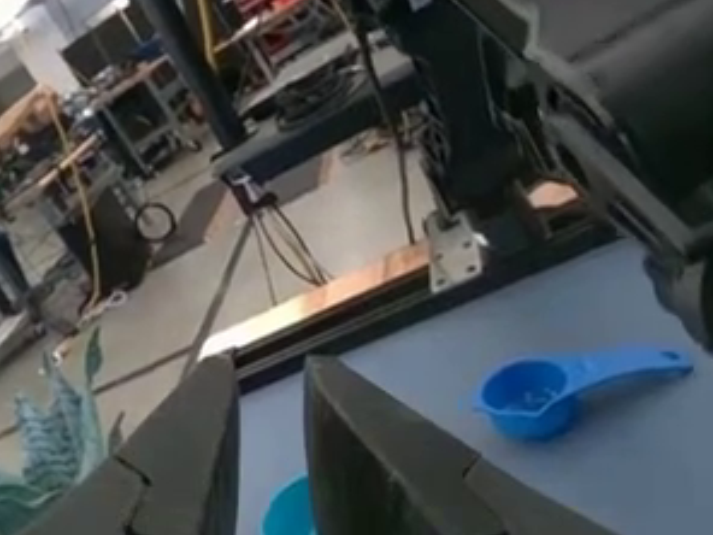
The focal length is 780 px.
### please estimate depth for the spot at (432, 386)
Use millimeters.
around 676 millimeters

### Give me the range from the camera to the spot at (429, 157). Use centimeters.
around 70.1 centimeters

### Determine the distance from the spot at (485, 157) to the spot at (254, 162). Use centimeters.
around 56.8 centimeters

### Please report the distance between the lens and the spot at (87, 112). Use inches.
around 196.9 inches

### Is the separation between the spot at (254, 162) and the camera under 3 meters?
yes

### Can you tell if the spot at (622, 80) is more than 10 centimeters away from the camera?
yes

